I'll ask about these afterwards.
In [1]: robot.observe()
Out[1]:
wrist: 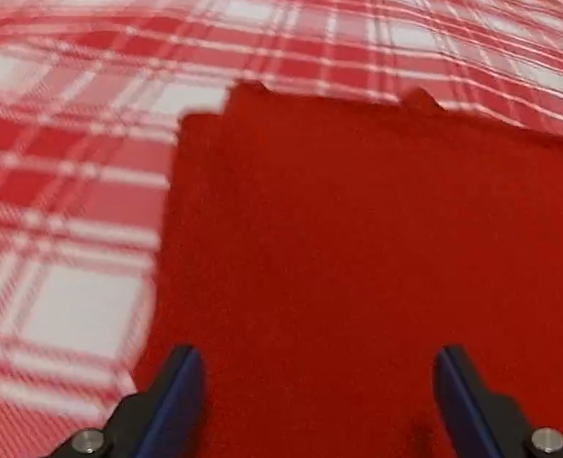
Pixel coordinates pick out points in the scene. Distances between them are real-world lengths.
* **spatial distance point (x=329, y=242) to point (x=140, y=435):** 123 millimeters
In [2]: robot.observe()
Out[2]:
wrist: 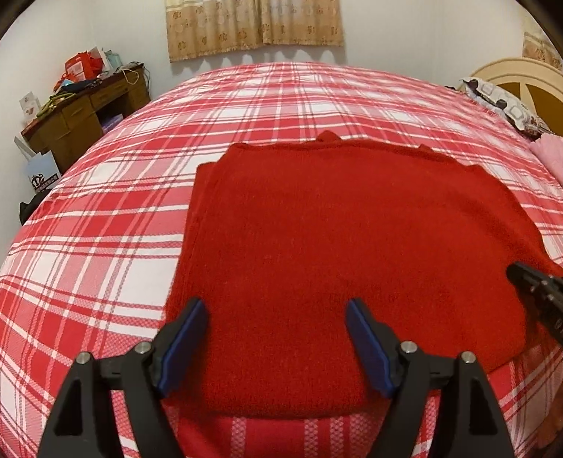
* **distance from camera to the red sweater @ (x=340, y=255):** 135 millimeters
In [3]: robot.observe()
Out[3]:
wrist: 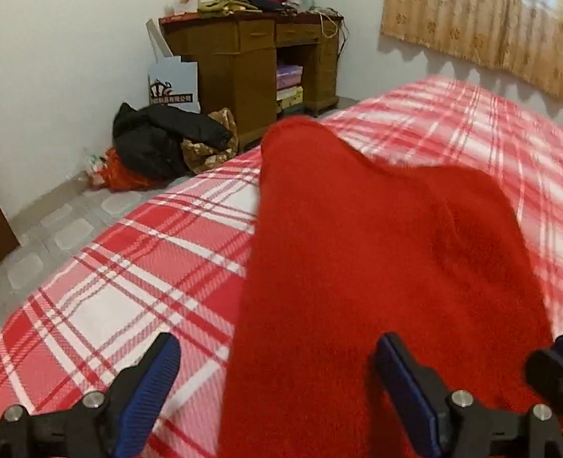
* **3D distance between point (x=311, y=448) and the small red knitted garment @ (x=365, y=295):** 65 millimeters
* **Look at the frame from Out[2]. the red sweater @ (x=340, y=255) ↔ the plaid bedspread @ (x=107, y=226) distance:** 228 millimeters
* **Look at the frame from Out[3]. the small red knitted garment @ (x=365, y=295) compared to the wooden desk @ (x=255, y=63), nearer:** The small red knitted garment
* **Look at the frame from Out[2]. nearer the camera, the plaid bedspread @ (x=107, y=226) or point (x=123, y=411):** Point (x=123, y=411)
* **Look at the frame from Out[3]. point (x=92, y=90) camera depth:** 1249 millimeters
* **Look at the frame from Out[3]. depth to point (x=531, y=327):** 108 millimeters
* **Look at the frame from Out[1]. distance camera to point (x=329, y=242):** 186 millimeters
